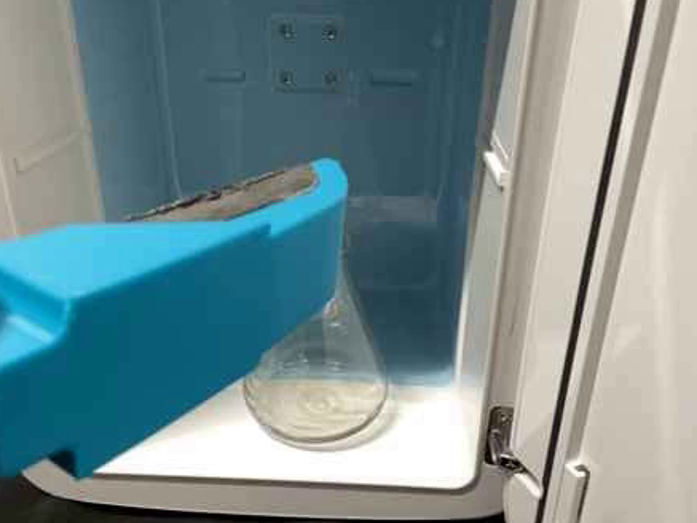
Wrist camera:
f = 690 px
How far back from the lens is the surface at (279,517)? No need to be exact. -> ~36 centimeters
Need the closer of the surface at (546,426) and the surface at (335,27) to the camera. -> the surface at (546,426)
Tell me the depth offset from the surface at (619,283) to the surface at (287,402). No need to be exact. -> ~16 centimeters
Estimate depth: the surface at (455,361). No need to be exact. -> ~42 centimeters
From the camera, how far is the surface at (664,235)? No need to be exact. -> ~23 centimeters
